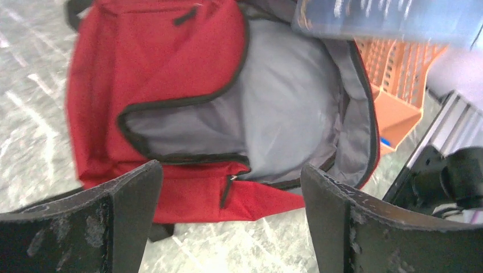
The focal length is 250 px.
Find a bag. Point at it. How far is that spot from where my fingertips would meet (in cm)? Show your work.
Where the fingertips would meet: at (230, 167), depth ≈ 14.9 cm
Bag: at (212, 93), depth ≈ 30.7 cm
Ahead = object depth - fingertip depth = 30.7 - 14.9 = 15.8 cm
Right of the fingertips ≈ -3.0 cm
Down from the fingertips ≈ -7.3 cm
Distance = √(ahead² + right² + down²) = √(15.8² + (-3.0)² + (-7.3)²) = 17.7 cm
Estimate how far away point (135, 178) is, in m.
0.11
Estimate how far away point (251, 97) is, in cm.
36.1
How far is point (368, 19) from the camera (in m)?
0.23
